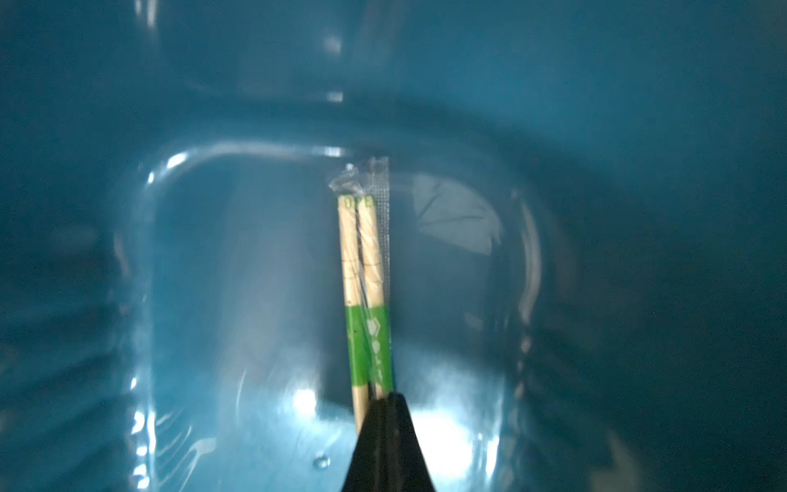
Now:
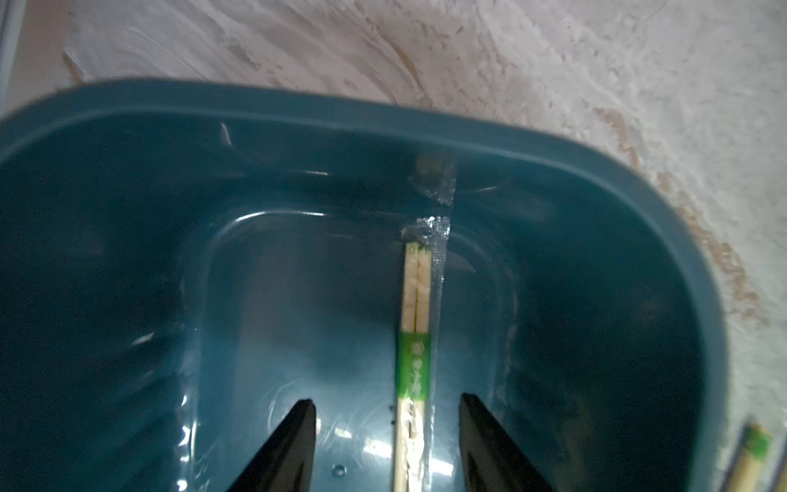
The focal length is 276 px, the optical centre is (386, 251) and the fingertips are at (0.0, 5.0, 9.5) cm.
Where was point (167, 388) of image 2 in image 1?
[109, 375]
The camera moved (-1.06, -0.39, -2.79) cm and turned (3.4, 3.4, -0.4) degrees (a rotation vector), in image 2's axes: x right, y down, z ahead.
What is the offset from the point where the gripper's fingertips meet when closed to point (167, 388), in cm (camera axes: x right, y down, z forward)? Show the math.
Match in image 1: (109, 375)
Lens distortion: small
Corrected for the turn = (109, 375) rotated by (-3.4, -3.4, 0.4) degrees = (64, 402)
Parallax in x = 64 - 167 = -103 px
Pixels from centre = 64 - 386 = -322 px
Depth = (focal length * move right - pixels from centre * move ahead) / parallax = (276 * (-1.06) - (-322) * (-2.79)) / (-103) = (-292.56 - 898.38) / (-103) = -1190.94 / (-103) = 11.6 cm
Right of the camera ~ -9.2 cm
Down from the camera ~ 5.4 cm
Offset = (right, down, depth) - fingertips = (-9.2, 5.4, 11.6) - (0.0, 5.0, 9.5) = (-9.2, 0.4, 2.1) cm
Would closing now pinch that exact spot? no
